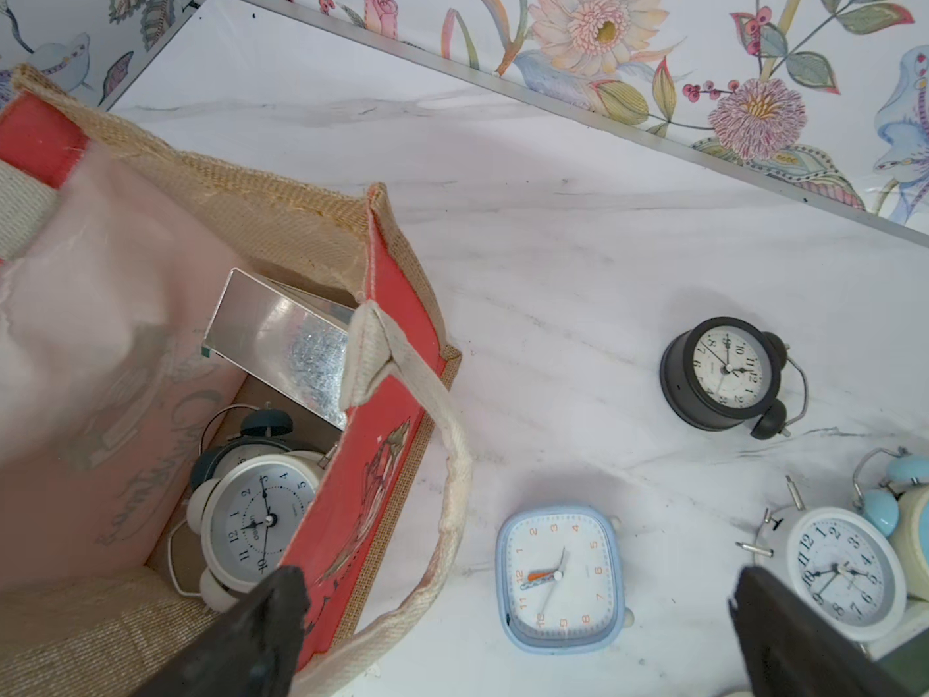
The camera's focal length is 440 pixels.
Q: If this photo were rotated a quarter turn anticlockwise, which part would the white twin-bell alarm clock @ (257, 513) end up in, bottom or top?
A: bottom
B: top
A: A
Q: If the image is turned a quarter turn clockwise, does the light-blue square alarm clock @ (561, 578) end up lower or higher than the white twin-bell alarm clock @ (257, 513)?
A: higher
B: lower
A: B
